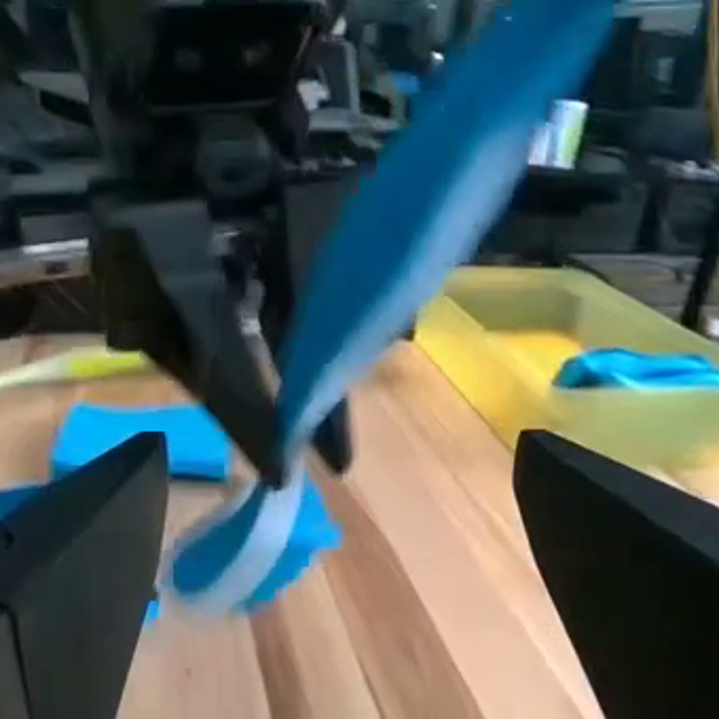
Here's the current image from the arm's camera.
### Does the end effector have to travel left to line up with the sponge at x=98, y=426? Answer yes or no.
Yes.

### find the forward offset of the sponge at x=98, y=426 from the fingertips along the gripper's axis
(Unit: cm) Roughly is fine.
~29 cm.

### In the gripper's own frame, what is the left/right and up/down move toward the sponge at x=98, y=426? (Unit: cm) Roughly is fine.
Left 13 cm and down 15 cm.

